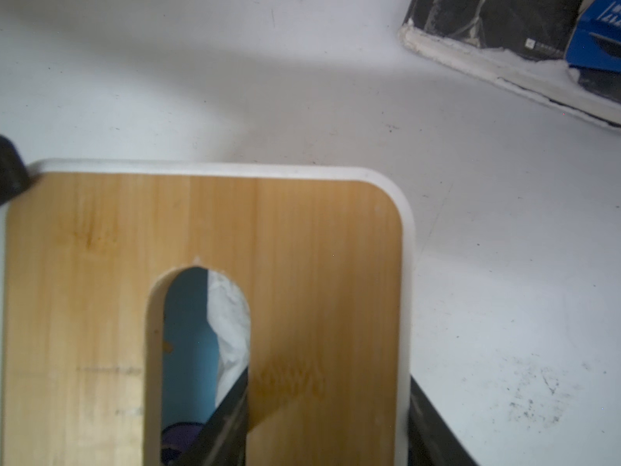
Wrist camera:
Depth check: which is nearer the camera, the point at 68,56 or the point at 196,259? the point at 196,259
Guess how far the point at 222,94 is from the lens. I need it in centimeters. 17.0 centimeters
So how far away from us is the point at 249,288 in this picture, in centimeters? 7.7 centimeters
